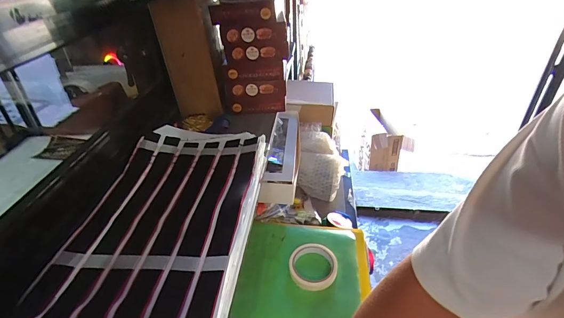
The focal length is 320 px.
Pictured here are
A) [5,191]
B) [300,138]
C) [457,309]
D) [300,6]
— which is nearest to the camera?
[457,309]

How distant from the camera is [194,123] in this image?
2.204 ft

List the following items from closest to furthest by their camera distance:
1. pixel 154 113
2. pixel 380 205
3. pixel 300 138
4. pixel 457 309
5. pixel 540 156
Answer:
pixel 540 156
pixel 457 309
pixel 154 113
pixel 300 138
pixel 380 205

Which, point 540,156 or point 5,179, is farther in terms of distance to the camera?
point 5,179

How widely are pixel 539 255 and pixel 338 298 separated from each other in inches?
16.80

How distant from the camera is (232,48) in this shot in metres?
0.641

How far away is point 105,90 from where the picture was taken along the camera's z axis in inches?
25.60

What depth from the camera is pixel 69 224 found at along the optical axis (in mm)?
454

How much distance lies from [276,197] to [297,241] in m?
0.106

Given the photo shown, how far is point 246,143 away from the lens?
54.8 centimetres

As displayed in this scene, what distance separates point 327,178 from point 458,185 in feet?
5.978

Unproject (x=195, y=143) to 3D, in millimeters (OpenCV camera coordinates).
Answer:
(-152, -28, 566)

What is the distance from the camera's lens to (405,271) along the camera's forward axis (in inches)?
12.72

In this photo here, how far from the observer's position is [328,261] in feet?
2.162

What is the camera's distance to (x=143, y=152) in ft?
1.784

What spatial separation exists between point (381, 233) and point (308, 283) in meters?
1.289

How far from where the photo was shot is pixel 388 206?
6.337ft

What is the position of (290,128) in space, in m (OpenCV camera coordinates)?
(0.023, -0.080, 0.859)

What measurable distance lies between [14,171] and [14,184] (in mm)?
41

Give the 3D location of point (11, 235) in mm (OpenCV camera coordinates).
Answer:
(-346, 97, 412)

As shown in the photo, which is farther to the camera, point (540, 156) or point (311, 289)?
point (311, 289)

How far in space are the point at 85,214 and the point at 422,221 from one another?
176.4 centimetres

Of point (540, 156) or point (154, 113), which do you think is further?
point (154, 113)
